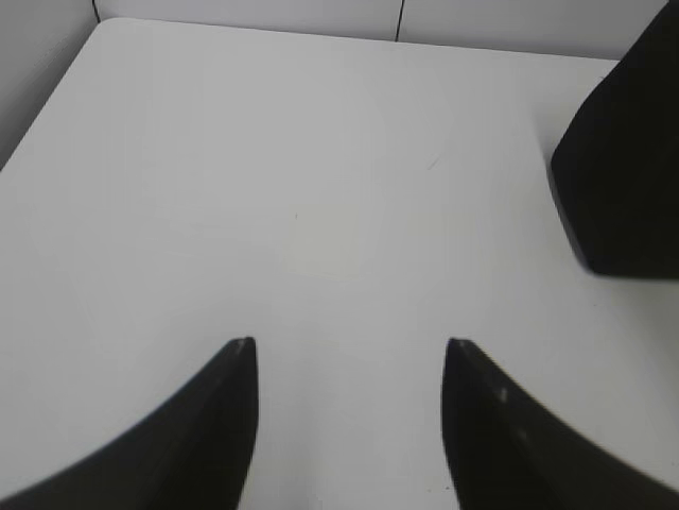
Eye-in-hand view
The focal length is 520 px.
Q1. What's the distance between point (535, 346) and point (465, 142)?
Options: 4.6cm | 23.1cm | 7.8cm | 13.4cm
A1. 23.1cm

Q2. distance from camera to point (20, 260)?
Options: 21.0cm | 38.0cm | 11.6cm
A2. 38.0cm

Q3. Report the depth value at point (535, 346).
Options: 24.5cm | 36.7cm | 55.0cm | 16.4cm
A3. 36.7cm

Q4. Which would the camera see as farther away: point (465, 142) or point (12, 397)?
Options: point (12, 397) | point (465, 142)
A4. point (465, 142)

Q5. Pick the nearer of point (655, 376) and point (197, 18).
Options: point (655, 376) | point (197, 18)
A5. point (655, 376)

